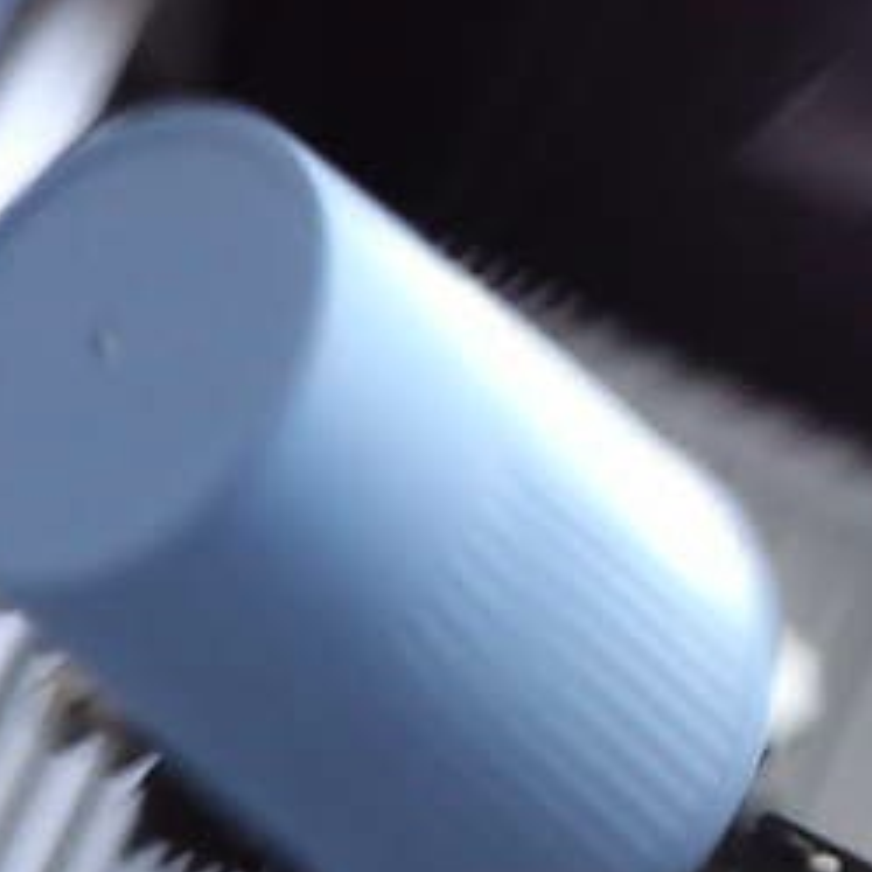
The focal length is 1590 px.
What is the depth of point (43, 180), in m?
0.198
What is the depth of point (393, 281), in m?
0.177
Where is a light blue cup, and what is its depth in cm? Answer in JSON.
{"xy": [418, 604], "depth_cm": 17.6}
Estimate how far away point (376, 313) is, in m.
0.173
